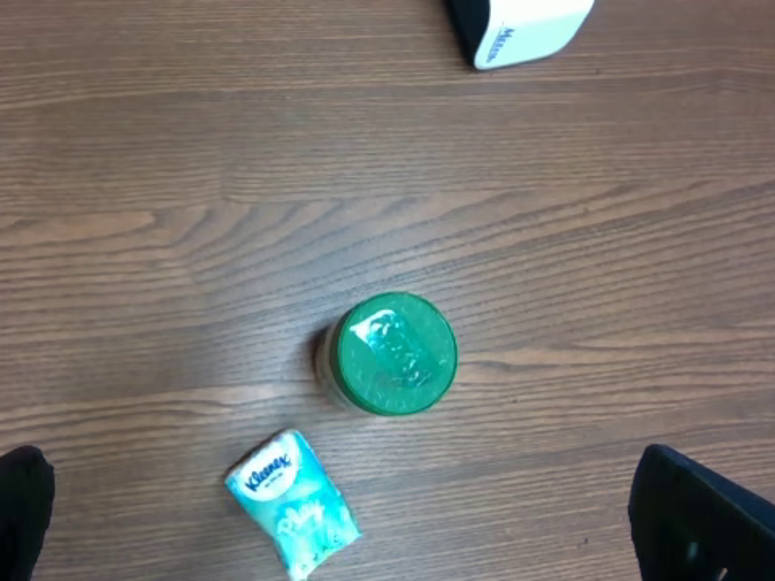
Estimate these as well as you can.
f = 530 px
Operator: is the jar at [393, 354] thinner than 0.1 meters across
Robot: Yes.
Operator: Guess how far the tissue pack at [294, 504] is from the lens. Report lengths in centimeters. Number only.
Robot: 29.9
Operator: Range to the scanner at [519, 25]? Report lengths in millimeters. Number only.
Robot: 373
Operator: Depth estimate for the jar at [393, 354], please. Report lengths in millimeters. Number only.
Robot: 272
